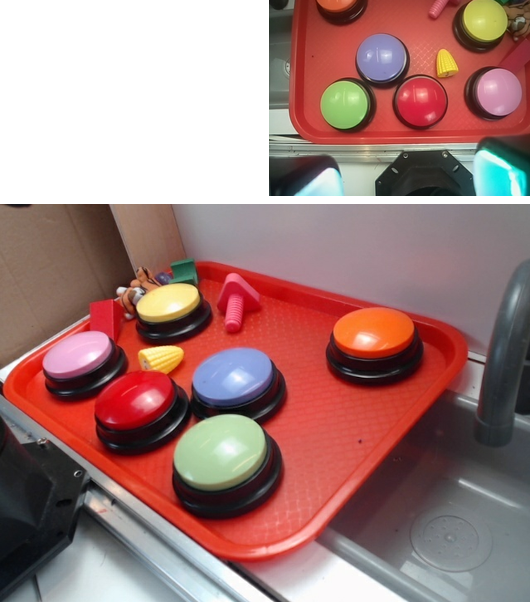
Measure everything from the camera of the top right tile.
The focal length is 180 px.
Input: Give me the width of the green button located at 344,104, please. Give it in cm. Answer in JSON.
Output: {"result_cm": 7.3}
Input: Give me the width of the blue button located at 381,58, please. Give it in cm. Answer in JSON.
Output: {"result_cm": 7.4}
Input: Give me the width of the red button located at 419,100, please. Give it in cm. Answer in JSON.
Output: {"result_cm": 7.9}
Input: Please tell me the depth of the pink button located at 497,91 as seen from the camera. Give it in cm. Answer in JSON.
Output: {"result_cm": 26.3}
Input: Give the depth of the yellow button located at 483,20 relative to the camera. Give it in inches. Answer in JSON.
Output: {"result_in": 10.2}
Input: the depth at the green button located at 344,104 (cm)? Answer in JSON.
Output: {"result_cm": 25.7}
